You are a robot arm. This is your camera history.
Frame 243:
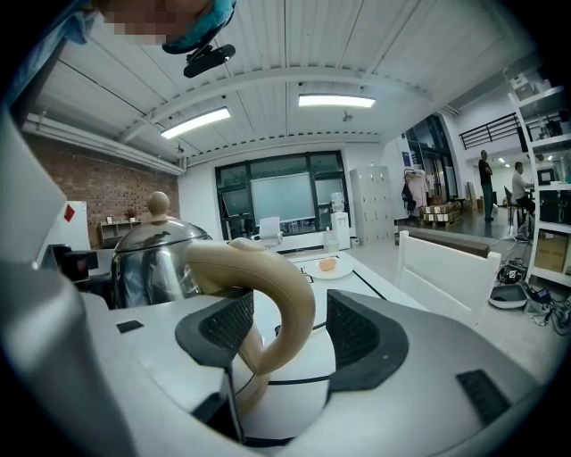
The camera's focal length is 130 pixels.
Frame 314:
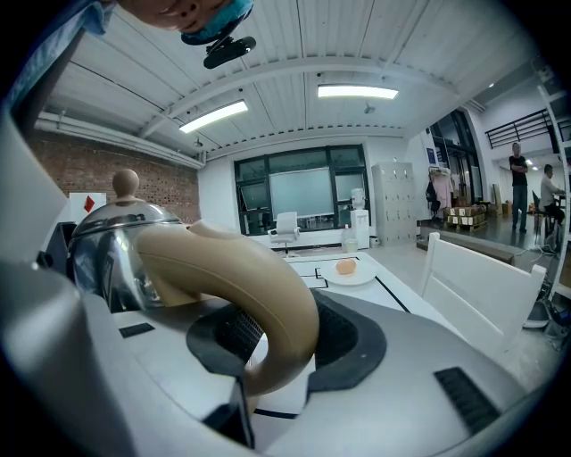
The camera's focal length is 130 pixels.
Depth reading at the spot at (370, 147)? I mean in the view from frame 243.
3.15m
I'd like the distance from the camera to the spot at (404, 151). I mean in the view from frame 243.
3.12m
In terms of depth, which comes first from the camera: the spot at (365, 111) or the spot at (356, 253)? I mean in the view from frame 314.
the spot at (356, 253)
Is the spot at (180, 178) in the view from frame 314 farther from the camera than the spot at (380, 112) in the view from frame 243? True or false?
true
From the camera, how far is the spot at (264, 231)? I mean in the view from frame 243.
2.73m
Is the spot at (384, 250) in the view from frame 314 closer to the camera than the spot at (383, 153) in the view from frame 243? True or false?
true
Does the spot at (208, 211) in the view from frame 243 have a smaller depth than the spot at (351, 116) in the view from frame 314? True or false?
false
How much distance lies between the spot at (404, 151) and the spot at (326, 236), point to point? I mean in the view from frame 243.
3.82m
